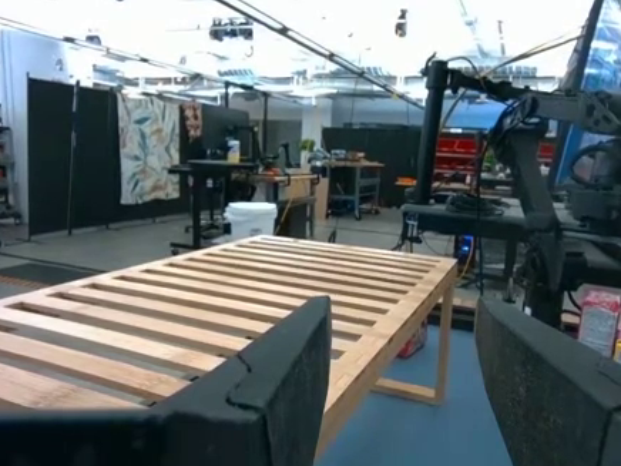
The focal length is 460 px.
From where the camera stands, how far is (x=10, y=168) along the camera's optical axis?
14.304ft

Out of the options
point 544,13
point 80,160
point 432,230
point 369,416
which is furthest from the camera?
point 80,160

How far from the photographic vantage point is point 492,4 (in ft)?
13.234

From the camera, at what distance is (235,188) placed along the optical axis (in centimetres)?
446.3

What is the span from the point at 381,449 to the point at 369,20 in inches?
178.53

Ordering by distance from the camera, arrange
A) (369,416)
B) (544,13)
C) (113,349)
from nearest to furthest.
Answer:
(113,349) < (369,416) < (544,13)

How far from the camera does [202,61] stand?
15.663 ft

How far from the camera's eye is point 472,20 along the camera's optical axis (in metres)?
4.129

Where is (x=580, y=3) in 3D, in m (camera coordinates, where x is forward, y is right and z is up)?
(3.755, 2.349, 2.004)

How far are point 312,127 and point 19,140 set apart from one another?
261.7 cm

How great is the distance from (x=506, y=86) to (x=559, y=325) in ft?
2.412

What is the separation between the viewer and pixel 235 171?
4109 millimetres

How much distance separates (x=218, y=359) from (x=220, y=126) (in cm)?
420.9

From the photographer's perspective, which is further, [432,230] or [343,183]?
[343,183]

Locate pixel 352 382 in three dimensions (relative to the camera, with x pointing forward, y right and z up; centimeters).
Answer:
(21.7, 2.0, -7.1)

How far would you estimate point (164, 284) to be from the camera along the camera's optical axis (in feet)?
1.240

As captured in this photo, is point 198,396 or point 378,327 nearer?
point 198,396

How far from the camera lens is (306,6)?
14.323ft

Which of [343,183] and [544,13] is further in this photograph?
[343,183]

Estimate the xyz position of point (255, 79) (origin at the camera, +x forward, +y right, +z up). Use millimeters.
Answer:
(4760, -539, 1556)

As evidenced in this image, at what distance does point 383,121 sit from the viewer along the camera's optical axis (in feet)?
15.533

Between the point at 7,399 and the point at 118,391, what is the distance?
0.041 metres

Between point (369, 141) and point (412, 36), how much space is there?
1097mm
